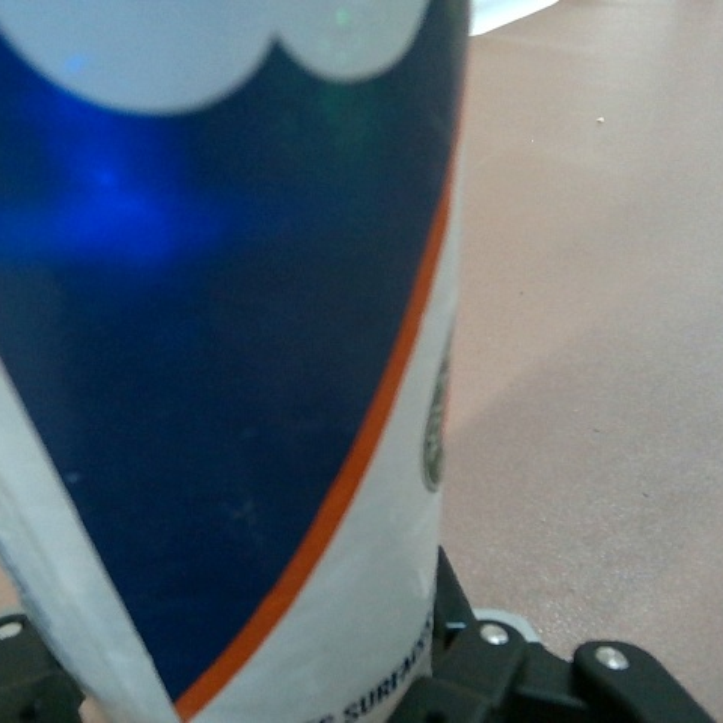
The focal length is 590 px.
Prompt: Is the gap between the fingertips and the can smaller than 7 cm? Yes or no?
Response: no

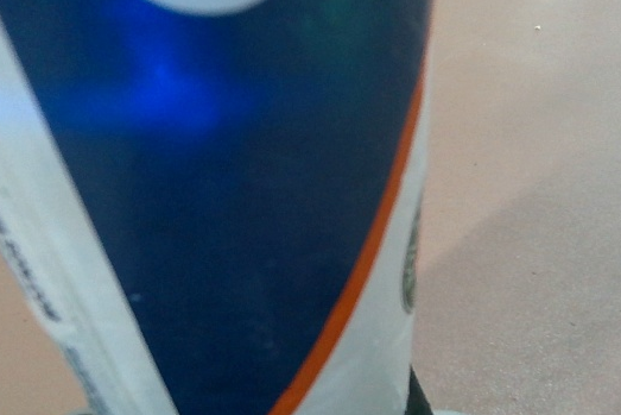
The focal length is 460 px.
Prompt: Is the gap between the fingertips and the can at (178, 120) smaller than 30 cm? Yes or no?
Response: yes

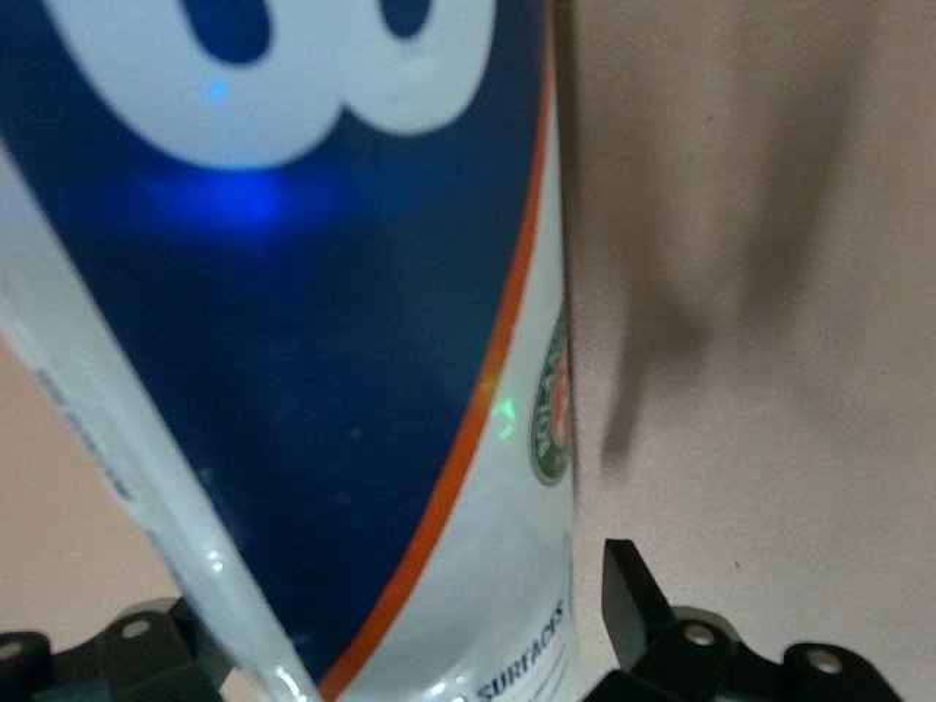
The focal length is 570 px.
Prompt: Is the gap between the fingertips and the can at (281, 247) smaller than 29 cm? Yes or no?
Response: yes

